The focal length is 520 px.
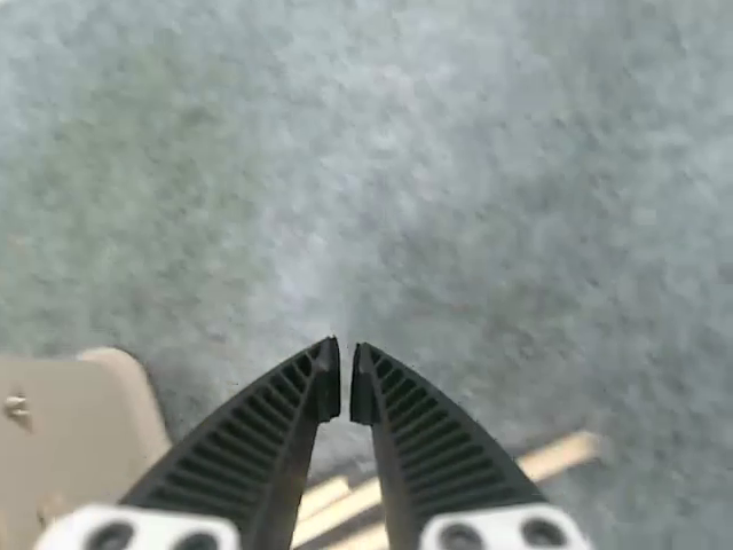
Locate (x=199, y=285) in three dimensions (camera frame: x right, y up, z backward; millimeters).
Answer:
(-56, -5, -181)

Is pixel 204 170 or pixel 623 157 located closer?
pixel 623 157

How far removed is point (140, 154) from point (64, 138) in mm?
39

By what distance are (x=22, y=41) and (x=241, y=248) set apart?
0.151 meters

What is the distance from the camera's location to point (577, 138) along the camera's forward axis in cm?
15.5

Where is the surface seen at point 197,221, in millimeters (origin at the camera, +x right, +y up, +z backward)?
(-59, 18, -188)

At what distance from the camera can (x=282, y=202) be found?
178mm

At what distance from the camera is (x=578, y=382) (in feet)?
0.475

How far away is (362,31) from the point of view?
184mm

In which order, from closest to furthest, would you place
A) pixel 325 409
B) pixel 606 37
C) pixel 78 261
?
1. pixel 325 409
2. pixel 606 37
3. pixel 78 261

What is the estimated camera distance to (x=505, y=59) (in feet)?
0.544

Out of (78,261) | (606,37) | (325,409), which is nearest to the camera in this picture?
(325,409)

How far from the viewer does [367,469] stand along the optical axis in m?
0.156

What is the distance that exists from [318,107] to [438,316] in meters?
0.085

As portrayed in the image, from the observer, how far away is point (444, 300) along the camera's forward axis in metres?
0.155

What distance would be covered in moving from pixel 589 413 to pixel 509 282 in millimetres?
41

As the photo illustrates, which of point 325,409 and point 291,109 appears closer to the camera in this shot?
point 325,409

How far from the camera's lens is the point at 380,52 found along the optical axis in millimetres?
180

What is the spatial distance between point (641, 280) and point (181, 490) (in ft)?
0.416

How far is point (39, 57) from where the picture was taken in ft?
0.734

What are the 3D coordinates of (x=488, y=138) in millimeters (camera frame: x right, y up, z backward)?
(39, 41, -162)

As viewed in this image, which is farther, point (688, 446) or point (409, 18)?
point (409, 18)

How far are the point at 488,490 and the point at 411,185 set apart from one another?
0.332 ft
